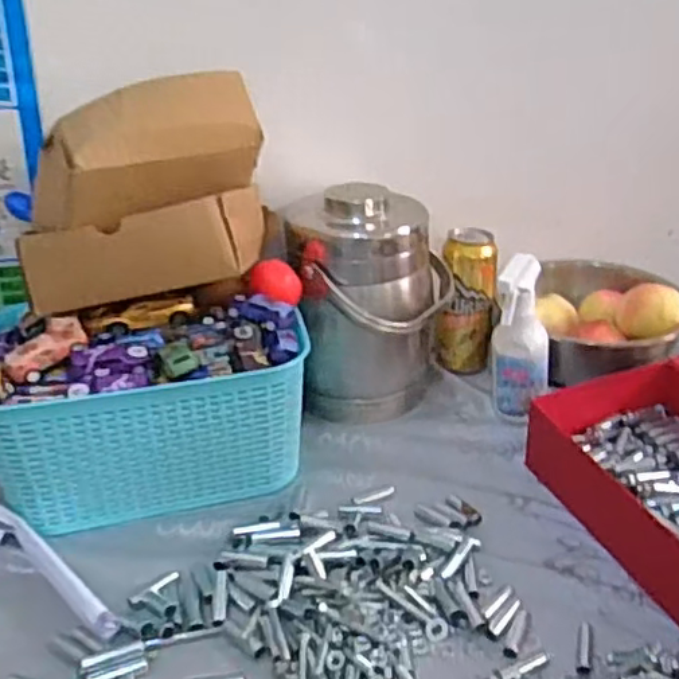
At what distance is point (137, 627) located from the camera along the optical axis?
0.627m

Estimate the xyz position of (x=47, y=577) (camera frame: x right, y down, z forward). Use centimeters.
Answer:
(-22.0, 18.6, 68.8)

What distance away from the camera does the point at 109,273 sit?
2.340 ft

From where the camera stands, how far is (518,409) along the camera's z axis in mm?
828

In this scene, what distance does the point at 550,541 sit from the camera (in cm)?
67.0

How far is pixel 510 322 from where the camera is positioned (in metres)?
0.764

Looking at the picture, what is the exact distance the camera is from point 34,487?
711mm

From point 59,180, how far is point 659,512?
0.569m

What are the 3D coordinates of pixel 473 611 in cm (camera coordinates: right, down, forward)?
(10.8, 20.5, 59.9)

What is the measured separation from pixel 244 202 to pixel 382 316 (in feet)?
0.596

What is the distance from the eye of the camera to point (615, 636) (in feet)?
1.892

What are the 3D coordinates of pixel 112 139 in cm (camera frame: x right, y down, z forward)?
(-17.5, -16.4, 67.0)

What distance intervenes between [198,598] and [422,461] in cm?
25.0

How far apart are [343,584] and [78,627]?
0.637 feet

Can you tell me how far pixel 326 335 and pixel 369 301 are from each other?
57 millimetres

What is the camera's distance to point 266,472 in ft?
2.481

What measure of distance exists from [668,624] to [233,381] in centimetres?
40.6

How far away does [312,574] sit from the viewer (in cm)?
64.0
